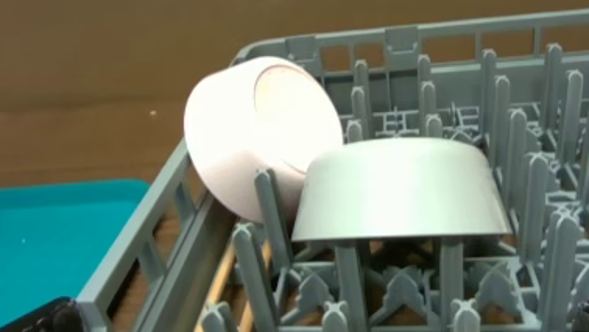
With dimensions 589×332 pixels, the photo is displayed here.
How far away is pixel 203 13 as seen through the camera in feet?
1.965

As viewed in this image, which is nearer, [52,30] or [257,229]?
[257,229]

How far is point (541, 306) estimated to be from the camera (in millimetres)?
265

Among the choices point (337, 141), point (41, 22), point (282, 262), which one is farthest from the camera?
point (41, 22)

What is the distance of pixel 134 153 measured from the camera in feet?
1.826

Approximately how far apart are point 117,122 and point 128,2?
14.5 cm

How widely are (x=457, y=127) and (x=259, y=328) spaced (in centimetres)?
27.8

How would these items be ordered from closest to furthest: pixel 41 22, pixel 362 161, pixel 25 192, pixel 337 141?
pixel 362 161, pixel 337 141, pixel 25 192, pixel 41 22

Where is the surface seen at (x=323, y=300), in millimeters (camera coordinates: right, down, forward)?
(18, 79, 302)

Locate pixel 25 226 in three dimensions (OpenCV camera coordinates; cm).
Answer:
(-23.7, 5.3, 46.4)

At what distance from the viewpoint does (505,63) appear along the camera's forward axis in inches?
17.72

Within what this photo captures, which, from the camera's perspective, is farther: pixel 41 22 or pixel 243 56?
pixel 41 22

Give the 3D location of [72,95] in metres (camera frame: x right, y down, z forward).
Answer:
(-0.298, -0.095, 0.696)

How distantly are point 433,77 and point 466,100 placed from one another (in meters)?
0.039

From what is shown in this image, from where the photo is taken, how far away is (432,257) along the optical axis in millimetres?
314

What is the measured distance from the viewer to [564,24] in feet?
1.386

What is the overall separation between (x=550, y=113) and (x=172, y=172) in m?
0.319

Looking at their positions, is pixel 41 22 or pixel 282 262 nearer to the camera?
pixel 282 262

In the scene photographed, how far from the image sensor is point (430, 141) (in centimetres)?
24.0

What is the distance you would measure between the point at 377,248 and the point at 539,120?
0.211 meters

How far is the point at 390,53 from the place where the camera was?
462mm

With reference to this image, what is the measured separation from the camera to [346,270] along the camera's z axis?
9.96 inches

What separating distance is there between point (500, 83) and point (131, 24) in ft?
1.479
